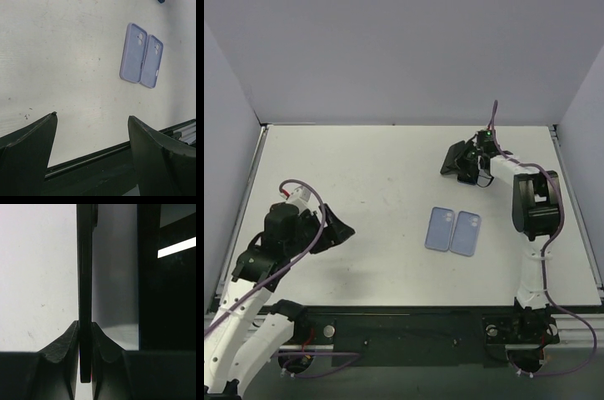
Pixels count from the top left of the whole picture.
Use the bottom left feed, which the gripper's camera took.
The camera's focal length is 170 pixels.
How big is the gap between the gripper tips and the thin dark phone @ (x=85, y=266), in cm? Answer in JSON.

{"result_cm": 7}

